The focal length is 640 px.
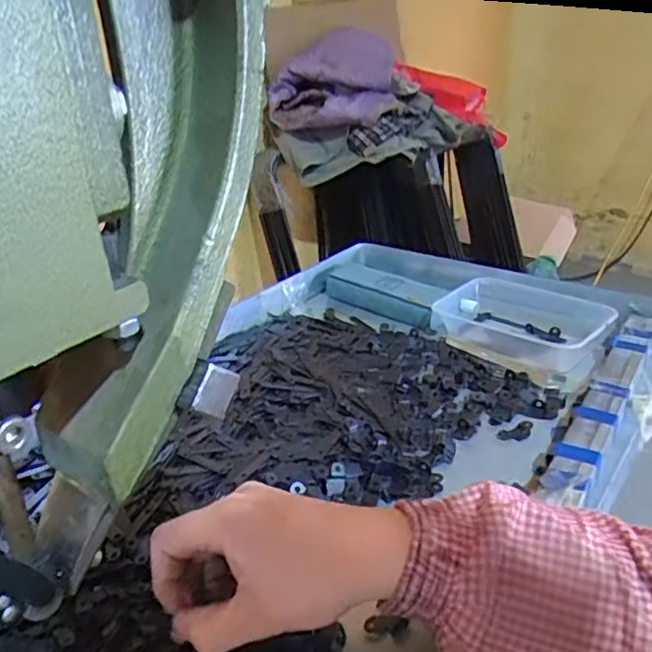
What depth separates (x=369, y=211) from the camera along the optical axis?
1706mm

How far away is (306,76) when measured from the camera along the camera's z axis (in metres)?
1.530

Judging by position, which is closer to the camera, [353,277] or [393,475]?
[393,475]

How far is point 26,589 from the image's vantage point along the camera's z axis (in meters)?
0.249

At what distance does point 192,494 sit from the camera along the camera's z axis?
1.472 ft

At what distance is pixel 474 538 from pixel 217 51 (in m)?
0.246

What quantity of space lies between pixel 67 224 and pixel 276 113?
1.407m

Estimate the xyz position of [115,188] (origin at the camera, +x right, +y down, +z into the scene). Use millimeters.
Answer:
(-69, -45, 208)

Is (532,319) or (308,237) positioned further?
(308,237)

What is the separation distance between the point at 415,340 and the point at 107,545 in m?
0.368

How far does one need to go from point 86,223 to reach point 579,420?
424 mm

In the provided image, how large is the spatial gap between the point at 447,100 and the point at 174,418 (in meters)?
1.553

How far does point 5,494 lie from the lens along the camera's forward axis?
24.0 cm

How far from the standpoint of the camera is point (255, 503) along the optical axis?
0.318 m

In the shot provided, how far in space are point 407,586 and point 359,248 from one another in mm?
570

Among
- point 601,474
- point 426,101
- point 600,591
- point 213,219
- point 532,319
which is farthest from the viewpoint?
point 426,101

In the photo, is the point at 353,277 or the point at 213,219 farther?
the point at 353,277

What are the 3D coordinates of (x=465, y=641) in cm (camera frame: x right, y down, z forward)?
(6.5, 14.7, 29.5)

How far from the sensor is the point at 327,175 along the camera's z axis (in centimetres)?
163.4

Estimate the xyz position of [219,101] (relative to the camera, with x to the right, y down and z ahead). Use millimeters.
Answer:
(-41, -86, 243)

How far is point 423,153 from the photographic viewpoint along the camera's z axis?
1522 mm

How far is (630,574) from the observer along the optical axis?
1.000 ft

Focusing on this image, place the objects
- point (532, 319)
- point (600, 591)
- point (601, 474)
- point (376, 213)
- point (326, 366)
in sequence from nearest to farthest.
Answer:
point (600, 591)
point (601, 474)
point (326, 366)
point (532, 319)
point (376, 213)
